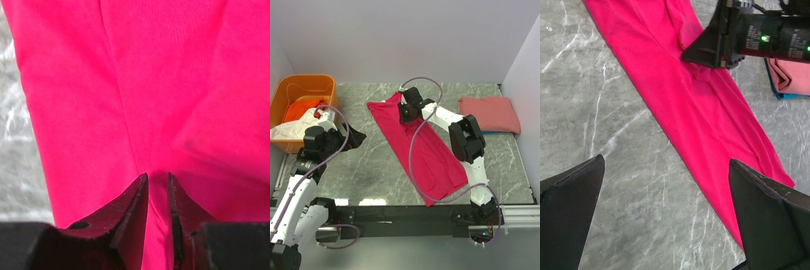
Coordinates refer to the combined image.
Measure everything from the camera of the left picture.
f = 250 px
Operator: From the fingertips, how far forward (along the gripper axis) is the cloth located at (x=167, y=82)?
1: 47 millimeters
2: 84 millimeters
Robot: 1
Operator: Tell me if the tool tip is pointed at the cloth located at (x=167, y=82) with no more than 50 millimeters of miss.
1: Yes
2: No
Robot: 1
